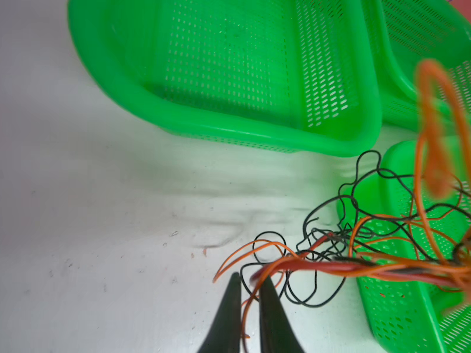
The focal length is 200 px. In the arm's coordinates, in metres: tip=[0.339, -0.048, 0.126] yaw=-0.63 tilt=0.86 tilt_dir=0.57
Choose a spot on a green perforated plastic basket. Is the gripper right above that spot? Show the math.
Green perforated plastic basket: at (405, 306)
Where the gripper would land: (201, 265)
Gap right in the picture: about 0.181 m
Gap up in the picture: about -0.035 m
Picture right, in the arm's axes = (cos(yaw), sin(yaw)) = (cos(-0.63), sin(-0.63)) = (0.808, -0.589)
Picture up, in the arm's axes = (-sin(yaw), cos(yaw)) = (0.589, 0.808)
Move = gap right * picture right + gap up * picture up = 0.181 * (0.808, -0.589) + (-0.035) * (0.589, 0.808) = (0.126, -0.135) m
New position = tip + move = (0.339, -0.048) + (0.126, -0.135) = (0.465, -0.183) m
Length of the move = sqrt(0.126^2 + (-0.135)^2) = 0.185 m
Lined up (within 0.02 m)? 0.185 >= 0.02, so no
